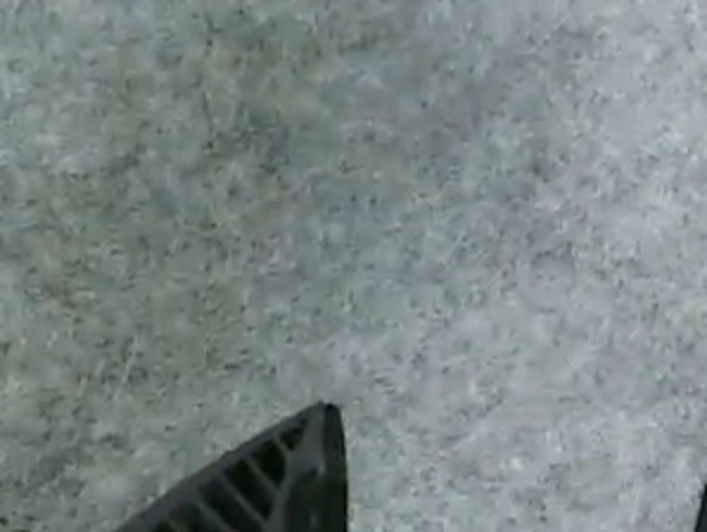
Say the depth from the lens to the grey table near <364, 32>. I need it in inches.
approx. 9 in
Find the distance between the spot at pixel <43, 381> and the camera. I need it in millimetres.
approx. 210 mm
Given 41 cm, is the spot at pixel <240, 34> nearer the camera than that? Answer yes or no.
yes
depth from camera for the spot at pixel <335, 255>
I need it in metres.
approx. 0.22 m
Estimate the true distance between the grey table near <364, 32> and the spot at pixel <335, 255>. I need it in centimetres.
approx. 5 cm
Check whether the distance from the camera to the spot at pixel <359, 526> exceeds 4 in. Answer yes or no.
yes
